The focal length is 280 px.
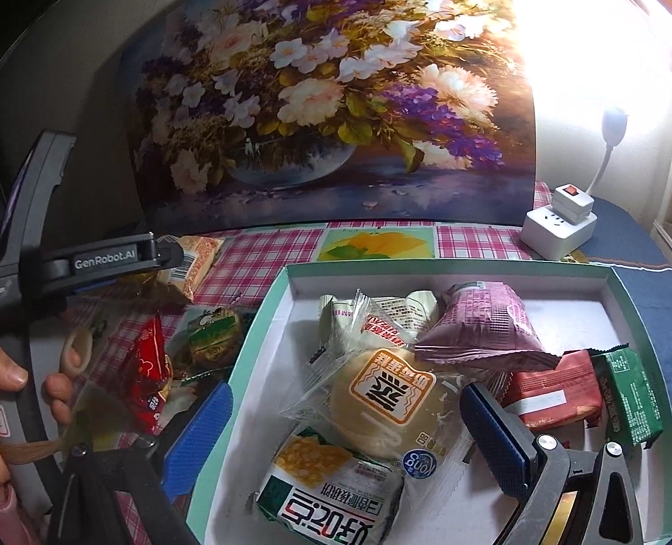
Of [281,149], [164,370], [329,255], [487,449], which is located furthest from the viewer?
[281,149]

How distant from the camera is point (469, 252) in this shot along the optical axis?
0.789 ft

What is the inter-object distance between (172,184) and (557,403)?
0.510 metres

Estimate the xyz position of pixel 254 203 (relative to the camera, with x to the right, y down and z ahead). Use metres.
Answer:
(-0.106, -0.092, 0.346)

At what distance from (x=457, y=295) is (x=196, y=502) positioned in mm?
188

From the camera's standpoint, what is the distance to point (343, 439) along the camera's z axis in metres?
0.114

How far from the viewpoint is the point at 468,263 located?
0.192 metres

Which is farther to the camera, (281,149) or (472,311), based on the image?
(281,149)

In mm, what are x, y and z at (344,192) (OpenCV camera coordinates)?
(9, -91, 307)

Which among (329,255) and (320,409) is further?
(329,255)

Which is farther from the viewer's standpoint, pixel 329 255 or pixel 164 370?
pixel 329 255

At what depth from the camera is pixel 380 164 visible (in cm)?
28.0

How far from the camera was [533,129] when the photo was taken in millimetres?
206

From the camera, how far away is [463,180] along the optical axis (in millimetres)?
260

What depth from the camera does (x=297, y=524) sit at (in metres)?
0.085

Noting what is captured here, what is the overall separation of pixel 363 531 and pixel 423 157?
307 mm

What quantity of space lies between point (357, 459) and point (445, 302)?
0.436 ft

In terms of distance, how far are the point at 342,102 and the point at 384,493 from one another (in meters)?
0.328

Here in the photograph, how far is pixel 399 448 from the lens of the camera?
95 millimetres

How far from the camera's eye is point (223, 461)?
0.413 feet

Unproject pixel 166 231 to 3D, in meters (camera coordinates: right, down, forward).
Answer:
(-0.296, -0.079, 0.417)

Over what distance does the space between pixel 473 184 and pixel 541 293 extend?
136 mm

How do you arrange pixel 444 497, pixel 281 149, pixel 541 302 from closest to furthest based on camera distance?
pixel 444 497 → pixel 541 302 → pixel 281 149
